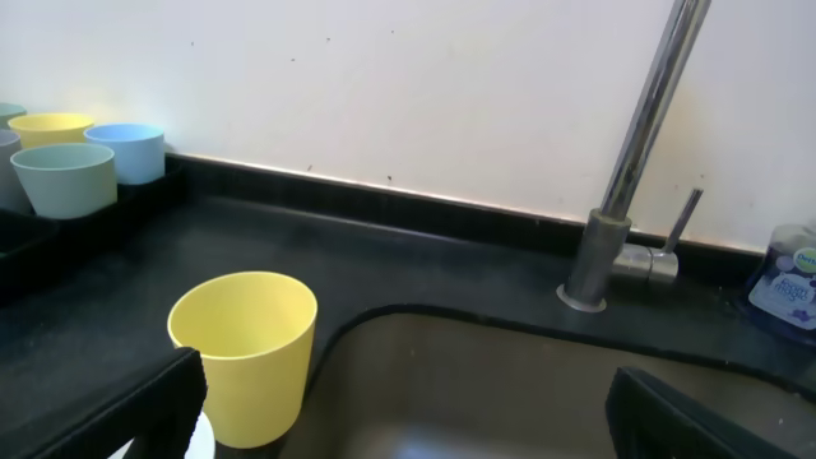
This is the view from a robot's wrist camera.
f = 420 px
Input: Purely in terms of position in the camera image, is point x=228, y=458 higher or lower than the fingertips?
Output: lower
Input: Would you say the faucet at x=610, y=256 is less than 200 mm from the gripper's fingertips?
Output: no
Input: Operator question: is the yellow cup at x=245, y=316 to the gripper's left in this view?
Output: yes
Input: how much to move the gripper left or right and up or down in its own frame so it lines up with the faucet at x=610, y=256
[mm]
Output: right 179 mm, then down 120 mm
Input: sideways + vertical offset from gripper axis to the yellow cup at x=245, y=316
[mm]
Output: left 105 mm, then down 96 mm
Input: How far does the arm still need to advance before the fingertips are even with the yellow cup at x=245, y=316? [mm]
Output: 137 mm
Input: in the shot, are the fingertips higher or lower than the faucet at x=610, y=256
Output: lower
